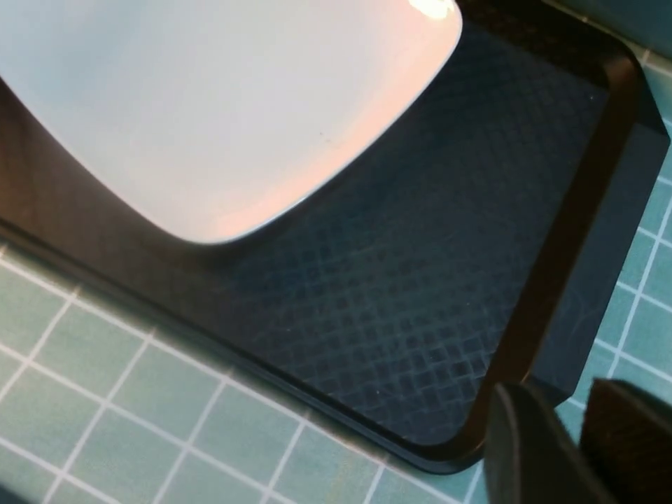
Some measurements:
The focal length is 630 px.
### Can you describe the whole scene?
A black tray with a textured base and raised edges lies at an angle on a pale green, tile-patterned surface. A smooth white dish sits on the tray and runs out of the top of the view. Dark gripper parts poke in at the lower right corner.

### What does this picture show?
It shows a white dish with rounded corners on a black textured tray, which rests on a pale green surface with a grid of white lines.

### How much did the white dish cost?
I can't tell what it cost from a photo.

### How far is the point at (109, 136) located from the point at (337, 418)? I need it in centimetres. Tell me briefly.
A string stretched from the point at (109, 136) to the point at (337, 418) would measure 20.6cm.

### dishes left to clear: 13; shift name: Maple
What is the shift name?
The shift name is Maple.

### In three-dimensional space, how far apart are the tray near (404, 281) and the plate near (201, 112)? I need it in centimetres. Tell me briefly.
The Euclidean distance from the tray near (404, 281) to the plate near (201, 112) measures 15.7cm.

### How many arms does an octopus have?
An octopus has eight arms.

